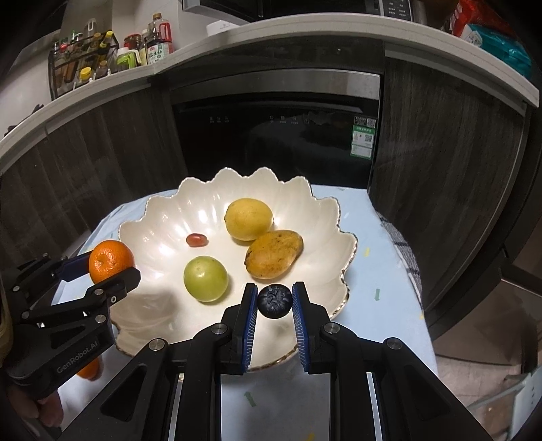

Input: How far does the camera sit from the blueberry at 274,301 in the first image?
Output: Depth: 4.3 in.
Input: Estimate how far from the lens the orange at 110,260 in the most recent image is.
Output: The camera is 5.0 in from the orange at 110,260 in the most recent image.
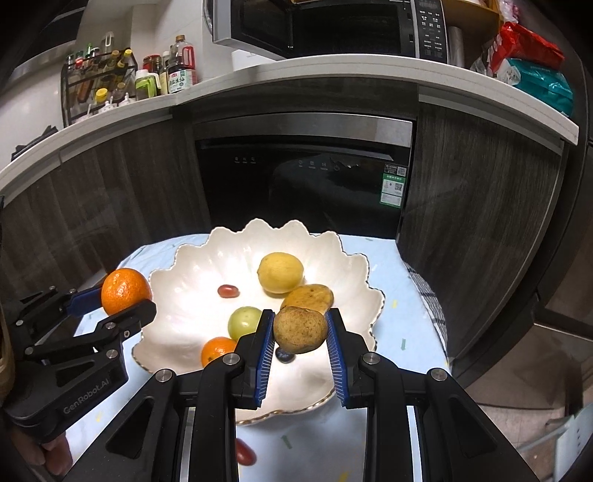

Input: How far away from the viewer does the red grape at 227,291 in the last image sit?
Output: 11.8 in, roughly.
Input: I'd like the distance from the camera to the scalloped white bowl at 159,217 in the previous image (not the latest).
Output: 10.6 in.
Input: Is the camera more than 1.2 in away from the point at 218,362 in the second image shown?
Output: yes
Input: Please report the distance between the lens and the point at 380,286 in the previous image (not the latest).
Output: Estimated at 8.3 in.
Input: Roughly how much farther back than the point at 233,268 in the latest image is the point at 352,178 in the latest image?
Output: About 3.9 in.
